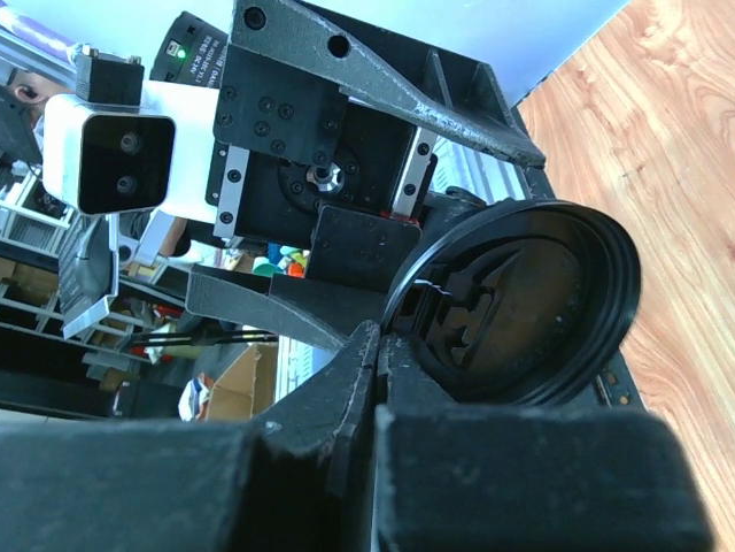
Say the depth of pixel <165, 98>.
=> It's 21.2 cm away.
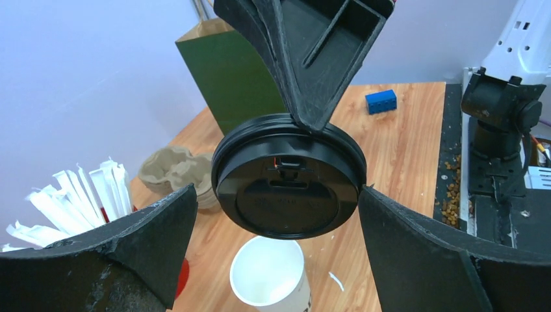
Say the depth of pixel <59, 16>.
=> It's 58.8 cm away.
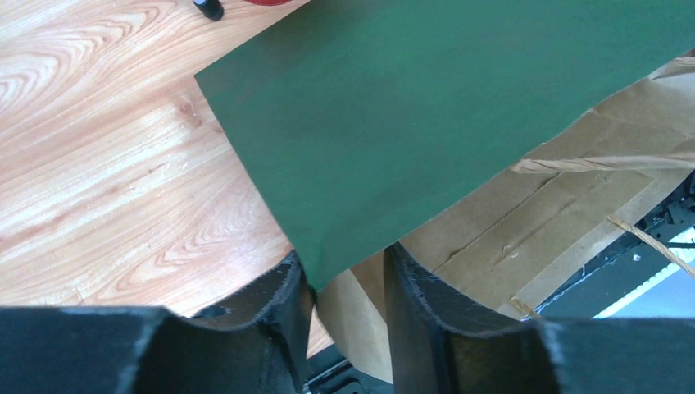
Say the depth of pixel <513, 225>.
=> It's 21.2 cm away.
